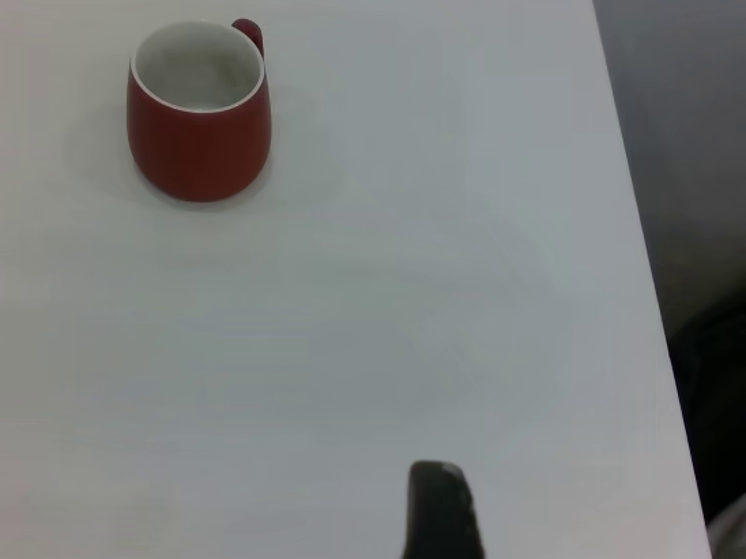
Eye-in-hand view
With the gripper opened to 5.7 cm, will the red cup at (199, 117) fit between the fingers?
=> no
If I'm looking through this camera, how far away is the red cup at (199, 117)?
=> approx. 49.0 cm
